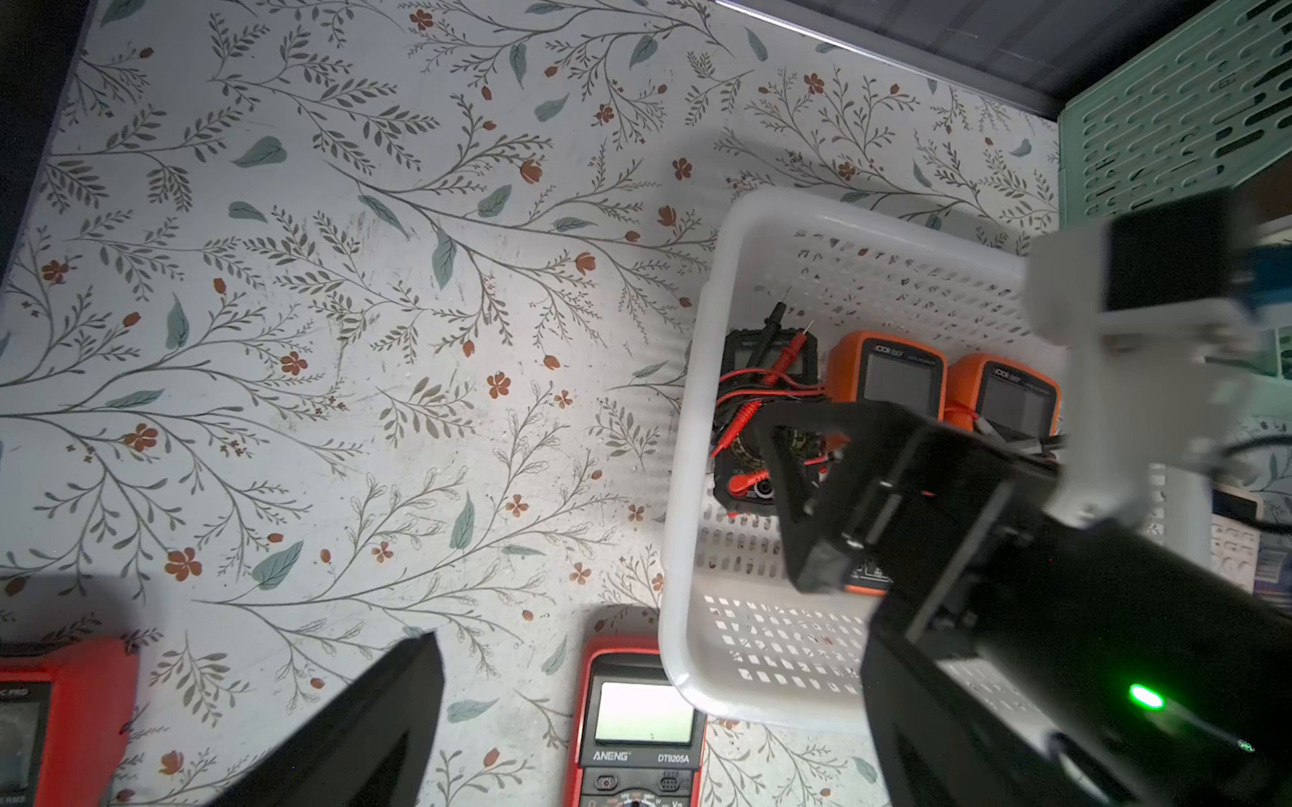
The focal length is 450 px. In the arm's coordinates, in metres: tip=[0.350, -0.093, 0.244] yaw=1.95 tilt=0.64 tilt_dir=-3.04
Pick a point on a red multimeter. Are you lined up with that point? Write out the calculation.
Red multimeter: at (640, 725)
Going straight down, the gripper lands at: (579, 529)
Offset right in the image ~ 0.039 m
Offset up in the image ~ -0.111 m
Image right, in the arm's axes = (cos(yaw), sin(yaw)) = (cos(1.95), sin(1.95)) = (-0.370, 0.929)
Image up, in the arm's axes = (-sin(yaw), cos(yaw)) = (-0.929, -0.370)
Move = offset right * image right + offset up * image up = 0.039 * (-0.370, 0.929) + (-0.111) * (-0.929, -0.370) = (0.089, 0.077) m
Target = tip + move = (0.350, -0.093) + (0.089, 0.077) = (0.439, -0.016) m
Length of the move = sqrt(0.089**2 + 0.077**2) = 0.118 m
Lined up (within 0.02 m)? 0.118 >= 0.02, so no
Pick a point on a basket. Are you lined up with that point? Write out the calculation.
Basket: at (707, 314)
Going straight down, the gripper lands at: (579, 529)
Offset right in the image ~ 0.058 m
Offset up in the image ~ 0.115 m
Image right, in the arm's axes = (cos(yaw), sin(yaw)) = (cos(1.95), sin(1.95)) = (-0.370, 0.929)
Image up, in the arm's axes = (-sin(yaw), cos(yaw)) = (-0.929, -0.370)
Move = offset right * image right + offset up * image up = 0.058 * (-0.370, 0.929) + 0.115 * (-0.929, -0.370) = (-0.128, 0.011) m
Target = tip + move = (0.350, -0.093) + (-0.128, 0.011) = (0.222, -0.082) m
Length of the move = sqrt((-0.128)**2 + 0.011**2) = 0.128 m
Lined up (within 0.02 m)? 0.128 >= 0.02, so no
